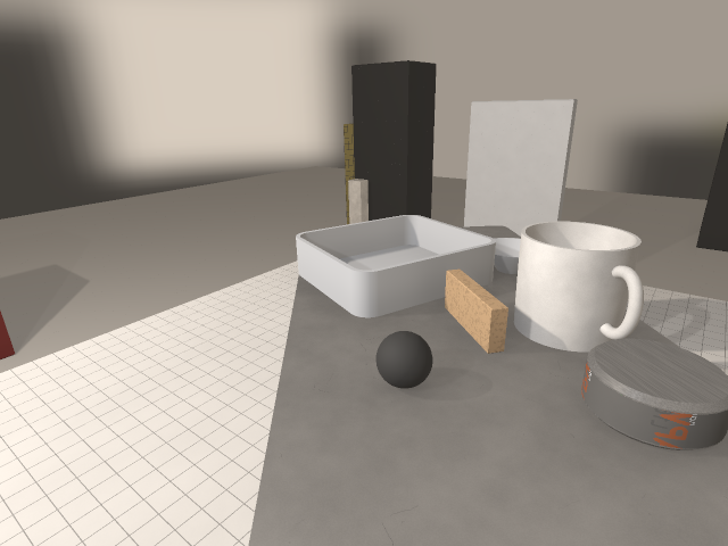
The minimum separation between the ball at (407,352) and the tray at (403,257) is 10 centimetres.
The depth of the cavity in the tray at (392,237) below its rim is 4 centimetres.
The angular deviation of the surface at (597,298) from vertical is 1°.
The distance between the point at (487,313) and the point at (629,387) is 12 centimetres.
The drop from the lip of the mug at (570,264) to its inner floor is 9 centimetres.
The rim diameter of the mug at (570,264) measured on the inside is 9 centimetres.
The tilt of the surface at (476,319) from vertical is 0°.
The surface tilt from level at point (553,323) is 88°.
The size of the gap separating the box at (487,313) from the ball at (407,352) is 6 centimetres.
